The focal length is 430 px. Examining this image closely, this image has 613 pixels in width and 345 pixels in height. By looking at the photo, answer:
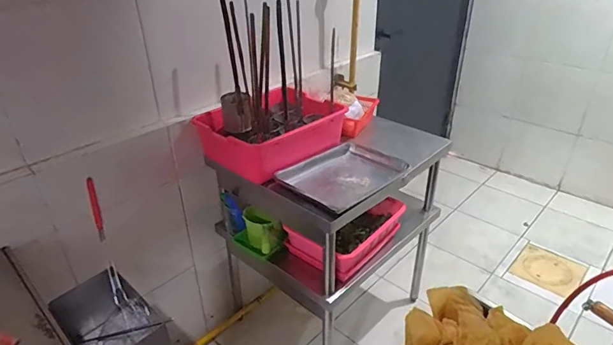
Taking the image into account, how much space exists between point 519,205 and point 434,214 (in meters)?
1.10

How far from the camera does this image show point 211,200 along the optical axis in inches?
62.49

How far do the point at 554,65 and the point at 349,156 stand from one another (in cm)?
158.7

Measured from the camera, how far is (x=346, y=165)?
145.2cm

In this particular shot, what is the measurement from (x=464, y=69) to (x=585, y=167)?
885 millimetres

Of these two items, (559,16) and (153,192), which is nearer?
(153,192)

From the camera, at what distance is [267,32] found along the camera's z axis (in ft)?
3.95

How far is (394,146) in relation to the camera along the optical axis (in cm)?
148.7

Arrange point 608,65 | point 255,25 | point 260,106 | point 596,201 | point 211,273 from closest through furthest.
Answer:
point 255,25, point 260,106, point 211,273, point 608,65, point 596,201

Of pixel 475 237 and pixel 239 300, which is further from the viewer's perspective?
pixel 475 237

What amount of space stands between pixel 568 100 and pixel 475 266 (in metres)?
1.12

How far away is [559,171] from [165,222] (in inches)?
88.69

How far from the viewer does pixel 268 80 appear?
1.33 metres

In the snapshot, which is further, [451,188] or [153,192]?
[451,188]

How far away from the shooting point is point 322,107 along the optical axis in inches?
56.96

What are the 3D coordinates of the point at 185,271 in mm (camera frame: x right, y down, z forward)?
(-443, 363, 1560)

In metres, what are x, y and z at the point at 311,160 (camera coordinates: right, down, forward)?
(0.015, -0.038, 1.353)

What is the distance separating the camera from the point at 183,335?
5.368 ft

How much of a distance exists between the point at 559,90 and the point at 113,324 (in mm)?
2460

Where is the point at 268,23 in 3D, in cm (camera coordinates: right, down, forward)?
(-10.6, -41.9, 119.1)

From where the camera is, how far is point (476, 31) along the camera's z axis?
2.46 m

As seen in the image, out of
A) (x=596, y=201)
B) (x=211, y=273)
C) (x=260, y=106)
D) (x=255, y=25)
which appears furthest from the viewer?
(x=596, y=201)

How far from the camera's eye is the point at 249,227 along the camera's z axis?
4.717ft
